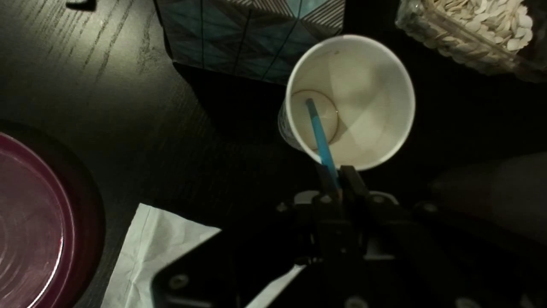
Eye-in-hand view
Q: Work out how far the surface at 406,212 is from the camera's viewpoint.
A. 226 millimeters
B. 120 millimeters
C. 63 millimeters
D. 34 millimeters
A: B. 120 millimeters
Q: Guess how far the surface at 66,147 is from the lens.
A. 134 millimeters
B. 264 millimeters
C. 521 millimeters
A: B. 264 millimeters
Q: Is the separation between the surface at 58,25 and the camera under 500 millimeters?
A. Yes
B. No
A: A. Yes
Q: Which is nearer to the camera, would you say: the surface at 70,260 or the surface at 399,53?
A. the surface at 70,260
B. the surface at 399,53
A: A. the surface at 70,260
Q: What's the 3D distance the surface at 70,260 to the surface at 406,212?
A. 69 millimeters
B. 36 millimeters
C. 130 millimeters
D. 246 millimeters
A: D. 246 millimeters
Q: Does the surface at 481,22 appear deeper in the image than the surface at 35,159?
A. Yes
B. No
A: A. Yes
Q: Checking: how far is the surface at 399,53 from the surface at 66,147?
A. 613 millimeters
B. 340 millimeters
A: B. 340 millimeters
